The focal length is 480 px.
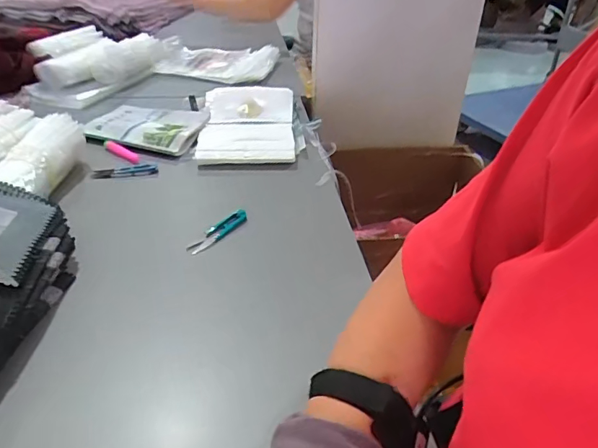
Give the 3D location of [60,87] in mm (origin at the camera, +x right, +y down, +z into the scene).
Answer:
(-498, -286, 1010)

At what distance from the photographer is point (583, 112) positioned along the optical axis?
0.832ft

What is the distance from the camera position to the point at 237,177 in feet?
2.595

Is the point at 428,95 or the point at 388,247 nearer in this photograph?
the point at 388,247

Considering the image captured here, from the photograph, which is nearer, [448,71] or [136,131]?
[136,131]

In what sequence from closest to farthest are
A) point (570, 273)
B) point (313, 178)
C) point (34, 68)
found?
1. point (570, 273)
2. point (313, 178)
3. point (34, 68)

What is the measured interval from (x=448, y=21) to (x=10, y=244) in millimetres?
934

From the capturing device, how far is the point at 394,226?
115.9 centimetres

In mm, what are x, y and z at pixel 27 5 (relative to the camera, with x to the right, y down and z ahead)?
(-684, -551, 1214)

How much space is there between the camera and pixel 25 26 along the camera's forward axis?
4.093ft

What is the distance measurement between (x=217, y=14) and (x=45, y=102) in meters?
0.540

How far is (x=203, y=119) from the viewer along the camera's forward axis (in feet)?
2.985

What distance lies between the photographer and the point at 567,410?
8.79 inches

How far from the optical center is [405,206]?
125.1 cm

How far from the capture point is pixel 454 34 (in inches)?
41.48

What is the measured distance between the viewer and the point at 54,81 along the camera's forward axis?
39.63 inches

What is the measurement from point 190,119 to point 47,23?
0.688 meters

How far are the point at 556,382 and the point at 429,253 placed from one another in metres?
0.148

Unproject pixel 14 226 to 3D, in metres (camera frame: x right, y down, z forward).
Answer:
(-0.319, 0.003, 0.541)

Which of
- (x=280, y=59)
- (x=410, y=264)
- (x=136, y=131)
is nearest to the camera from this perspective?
(x=410, y=264)

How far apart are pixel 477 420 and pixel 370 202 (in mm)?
949

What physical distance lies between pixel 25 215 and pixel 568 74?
1.839 feet
